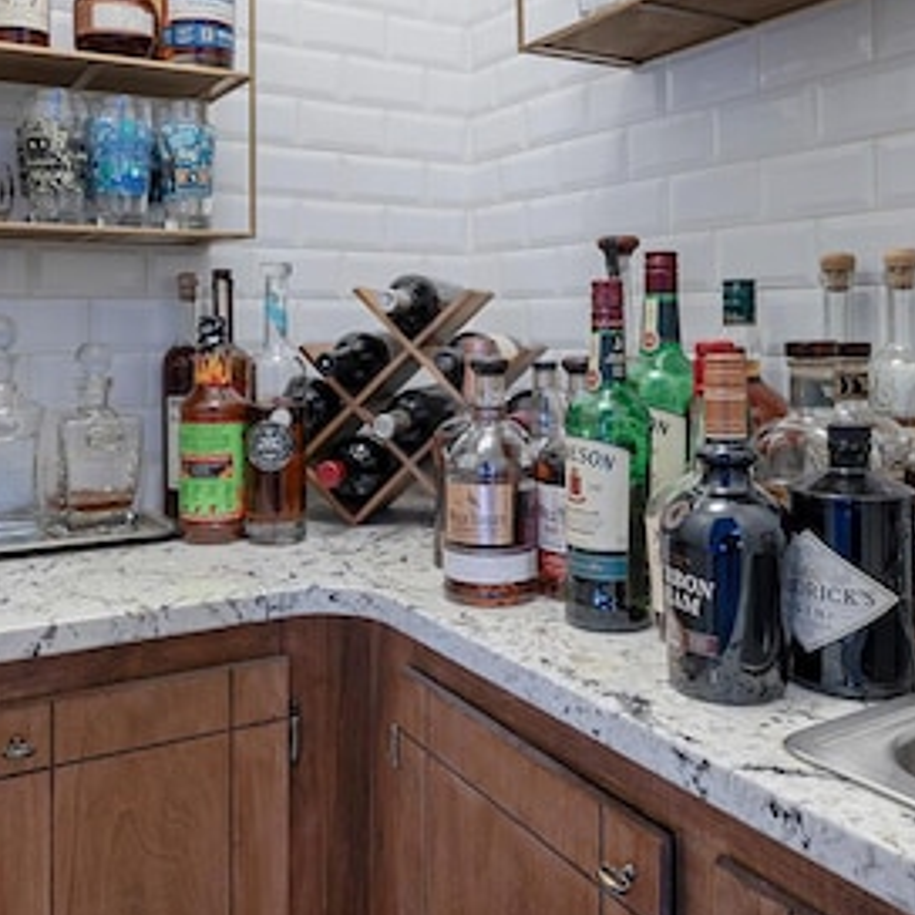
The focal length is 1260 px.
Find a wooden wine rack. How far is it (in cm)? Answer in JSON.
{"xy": [388, 385], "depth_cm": 129.8}
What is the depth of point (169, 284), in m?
1.371
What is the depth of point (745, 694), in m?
0.758
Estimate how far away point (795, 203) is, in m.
1.106
